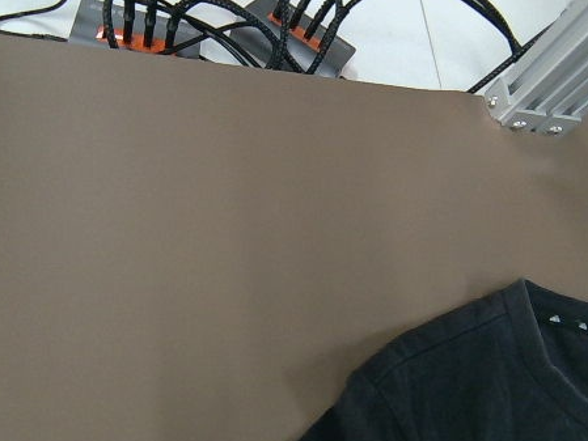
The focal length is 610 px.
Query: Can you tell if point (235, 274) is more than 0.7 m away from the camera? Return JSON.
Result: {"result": false}
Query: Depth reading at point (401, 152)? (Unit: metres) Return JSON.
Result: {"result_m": 0.412}
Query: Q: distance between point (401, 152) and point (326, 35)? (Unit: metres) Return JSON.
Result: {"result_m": 0.105}
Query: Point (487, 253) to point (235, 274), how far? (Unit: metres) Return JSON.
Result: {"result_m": 0.174}
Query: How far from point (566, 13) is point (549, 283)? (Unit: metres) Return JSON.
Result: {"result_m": 0.172}
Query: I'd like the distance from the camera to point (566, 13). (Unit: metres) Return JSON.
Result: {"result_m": 0.389}
